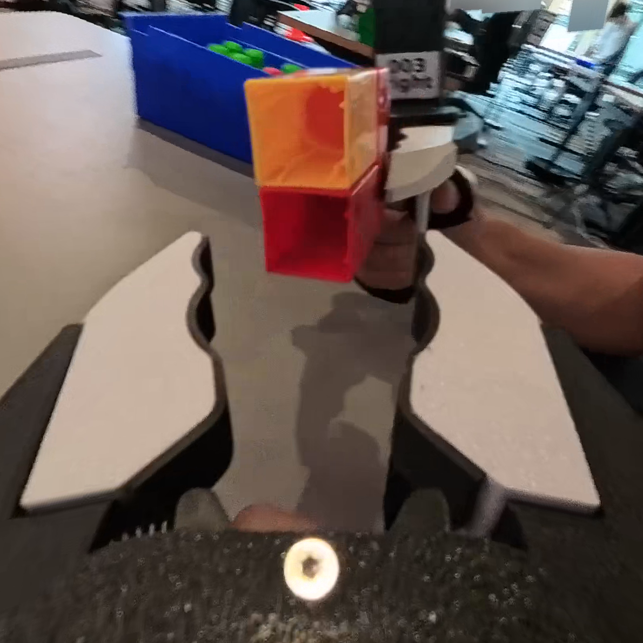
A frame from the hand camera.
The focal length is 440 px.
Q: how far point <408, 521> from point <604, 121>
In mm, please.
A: Somewhere around 4267 mm.
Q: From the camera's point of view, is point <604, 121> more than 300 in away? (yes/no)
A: No.
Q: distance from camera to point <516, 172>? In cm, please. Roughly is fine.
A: Around 339 cm.
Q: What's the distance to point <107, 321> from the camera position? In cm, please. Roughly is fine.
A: Somewhere near 9 cm.
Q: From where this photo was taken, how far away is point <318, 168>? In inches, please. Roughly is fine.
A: It's roughly 5 in from the lens.
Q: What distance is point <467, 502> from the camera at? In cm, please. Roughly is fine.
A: It's about 7 cm away.
